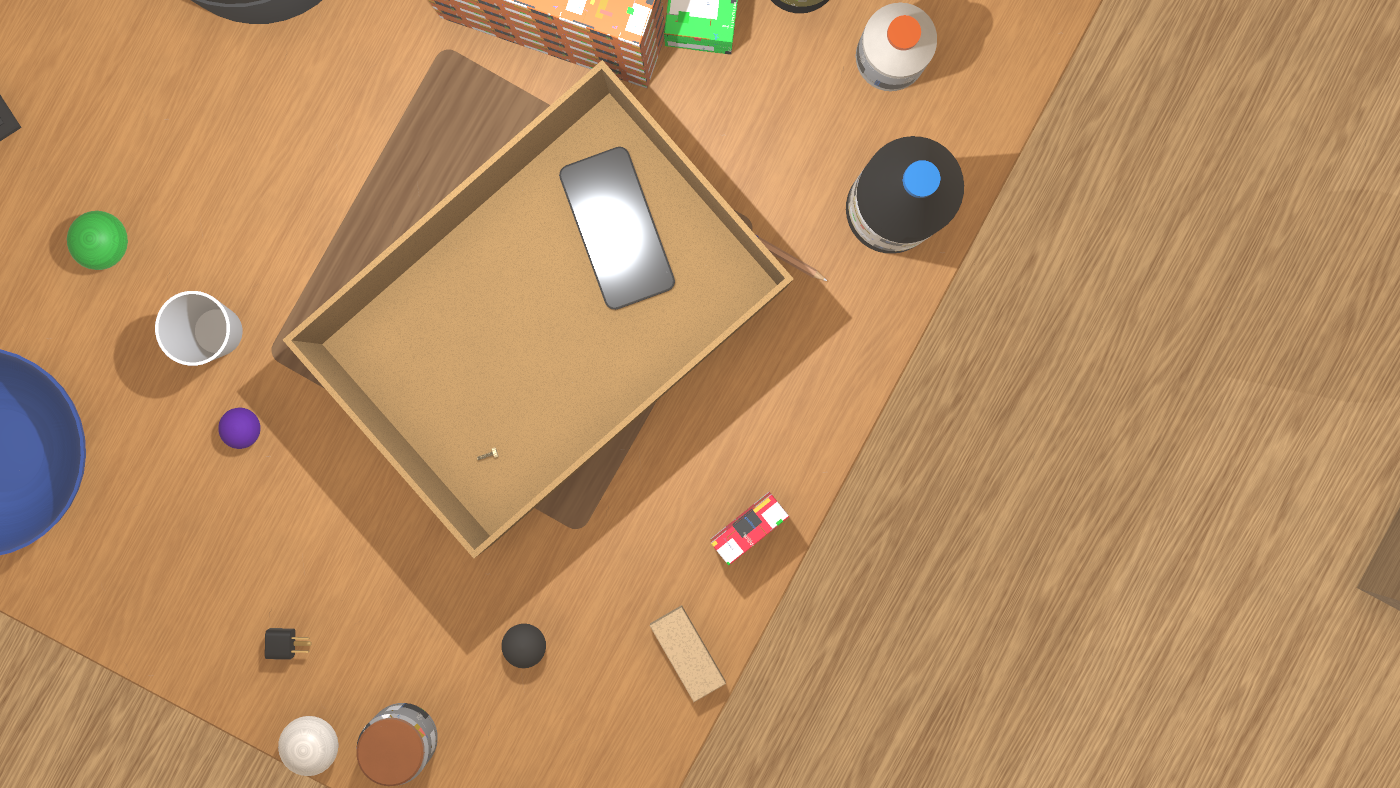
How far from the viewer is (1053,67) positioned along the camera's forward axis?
2.199 metres

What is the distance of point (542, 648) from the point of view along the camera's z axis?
2.168 meters

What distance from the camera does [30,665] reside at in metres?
3.118

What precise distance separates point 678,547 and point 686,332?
20.8 cm

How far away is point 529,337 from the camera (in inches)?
86.45

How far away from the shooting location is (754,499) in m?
2.200

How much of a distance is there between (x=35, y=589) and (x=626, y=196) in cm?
68.8

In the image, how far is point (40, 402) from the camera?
2.187 meters

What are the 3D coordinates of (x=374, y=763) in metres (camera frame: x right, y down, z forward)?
(-0.301, 0.342, 2.101)

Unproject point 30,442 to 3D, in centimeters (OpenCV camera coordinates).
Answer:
(-64.8, 4.7, 219.6)

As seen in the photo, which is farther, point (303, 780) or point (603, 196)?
point (303, 780)

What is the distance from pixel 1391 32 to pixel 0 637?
2.083 meters

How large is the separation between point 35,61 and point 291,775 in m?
1.252

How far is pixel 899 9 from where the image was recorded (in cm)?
208.3

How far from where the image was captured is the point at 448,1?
2058 millimetres

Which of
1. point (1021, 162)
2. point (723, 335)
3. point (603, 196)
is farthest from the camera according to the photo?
point (1021, 162)

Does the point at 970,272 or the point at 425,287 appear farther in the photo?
the point at 970,272

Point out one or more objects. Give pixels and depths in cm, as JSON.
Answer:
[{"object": "ball", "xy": [308, 745], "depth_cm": 214.4}, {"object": "phone", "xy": [617, 228], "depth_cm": 218.8}]
